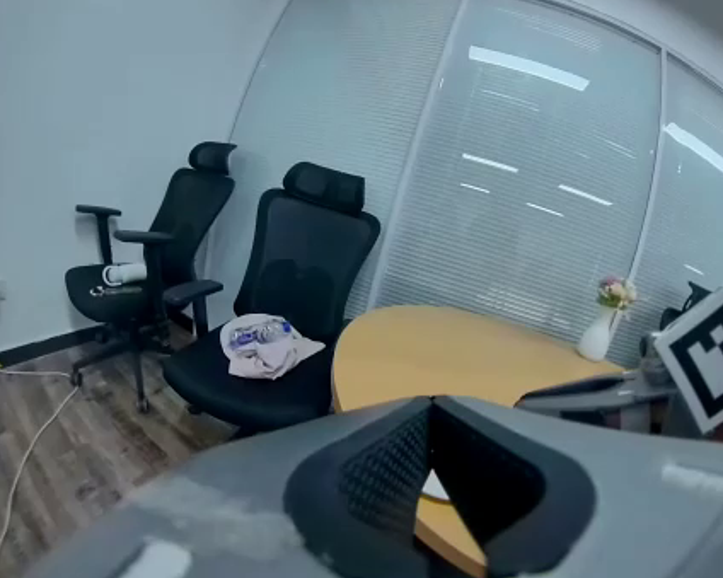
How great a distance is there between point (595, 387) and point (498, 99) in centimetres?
113.8

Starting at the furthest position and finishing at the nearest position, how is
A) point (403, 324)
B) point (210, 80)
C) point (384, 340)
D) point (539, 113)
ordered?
point (210, 80), point (539, 113), point (403, 324), point (384, 340)

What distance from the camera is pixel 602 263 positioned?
0.76m

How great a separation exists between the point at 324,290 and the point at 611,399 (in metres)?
0.96

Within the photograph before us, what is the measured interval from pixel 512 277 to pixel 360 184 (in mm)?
724

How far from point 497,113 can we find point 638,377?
110.1 centimetres

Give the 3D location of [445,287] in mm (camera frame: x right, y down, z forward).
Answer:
(345, -3, 1021)

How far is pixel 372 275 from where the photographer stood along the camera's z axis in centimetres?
111.3

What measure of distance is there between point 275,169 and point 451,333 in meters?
1.12

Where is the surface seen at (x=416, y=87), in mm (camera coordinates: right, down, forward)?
(201, -869, 899)

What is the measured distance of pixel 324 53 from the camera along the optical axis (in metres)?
1.01

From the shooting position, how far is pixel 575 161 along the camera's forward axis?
0.72 meters

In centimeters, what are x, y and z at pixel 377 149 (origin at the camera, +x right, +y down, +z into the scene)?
(5.1, -59.9, 101.2)

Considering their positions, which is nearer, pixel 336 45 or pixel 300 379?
pixel 300 379

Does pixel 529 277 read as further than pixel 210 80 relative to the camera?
No

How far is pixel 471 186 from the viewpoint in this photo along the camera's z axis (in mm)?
907

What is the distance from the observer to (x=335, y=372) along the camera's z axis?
0.39 m

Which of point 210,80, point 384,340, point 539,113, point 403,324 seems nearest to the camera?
point 384,340

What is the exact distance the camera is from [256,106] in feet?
3.91

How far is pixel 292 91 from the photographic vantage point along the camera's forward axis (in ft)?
3.62

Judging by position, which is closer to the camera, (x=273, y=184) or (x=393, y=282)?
(x=393, y=282)

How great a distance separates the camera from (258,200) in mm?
1270

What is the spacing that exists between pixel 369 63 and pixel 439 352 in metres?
1.26
